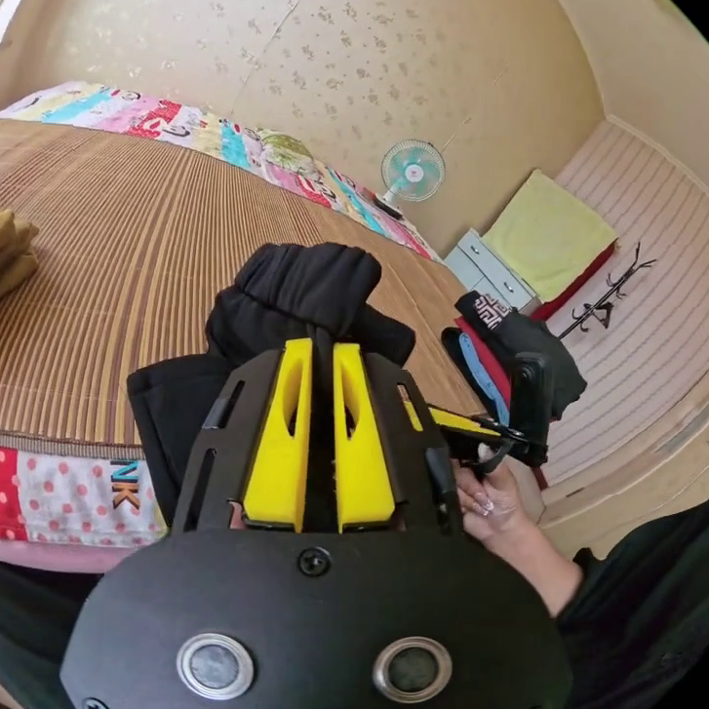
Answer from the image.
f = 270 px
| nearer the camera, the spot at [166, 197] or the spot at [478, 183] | The spot at [166, 197]. |
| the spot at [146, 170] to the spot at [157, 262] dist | 0.35 meters. |
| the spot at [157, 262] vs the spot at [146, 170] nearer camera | The spot at [157, 262]. |
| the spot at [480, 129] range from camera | 1.57 meters. |
